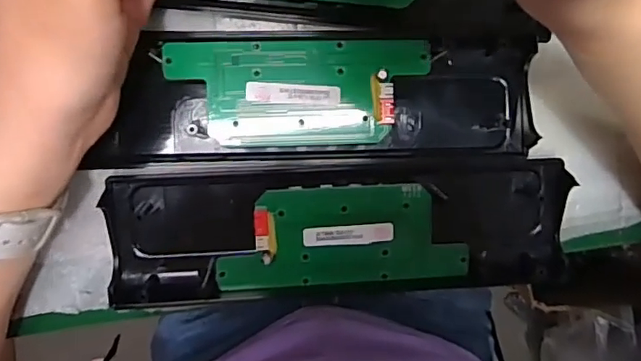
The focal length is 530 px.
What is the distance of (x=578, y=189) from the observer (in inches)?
12.07

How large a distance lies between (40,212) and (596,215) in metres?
0.294

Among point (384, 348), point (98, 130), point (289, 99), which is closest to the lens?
point (98, 130)

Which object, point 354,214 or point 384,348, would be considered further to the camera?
point 384,348

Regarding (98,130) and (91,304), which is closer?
(98,130)

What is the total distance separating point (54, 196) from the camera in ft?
0.754

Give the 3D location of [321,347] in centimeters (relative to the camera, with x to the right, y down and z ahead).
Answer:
(0.1, 13.4, 42.9)

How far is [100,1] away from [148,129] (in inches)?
4.89

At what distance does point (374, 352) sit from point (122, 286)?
8.87 inches

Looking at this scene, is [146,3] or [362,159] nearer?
[146,3]

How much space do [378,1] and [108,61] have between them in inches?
5.70

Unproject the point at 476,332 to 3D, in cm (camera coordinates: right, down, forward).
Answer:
(14.5, 14.1, 49.2)

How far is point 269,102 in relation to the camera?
0.276 meters

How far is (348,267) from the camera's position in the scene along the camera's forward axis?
0.966ft

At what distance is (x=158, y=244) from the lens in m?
0.291

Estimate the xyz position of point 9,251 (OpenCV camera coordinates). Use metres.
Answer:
(-0.130, 0.030, 0.225)

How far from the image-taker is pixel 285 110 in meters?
0.277

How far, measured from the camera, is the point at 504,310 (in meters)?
1.161

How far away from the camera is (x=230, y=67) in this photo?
27.3 centimetres

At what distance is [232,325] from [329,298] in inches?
3.51

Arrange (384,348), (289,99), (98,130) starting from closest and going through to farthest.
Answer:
(98,130), (289,99), (384,348)

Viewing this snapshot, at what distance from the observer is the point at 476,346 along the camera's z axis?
0.490 m

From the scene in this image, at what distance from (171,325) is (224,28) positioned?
311mm
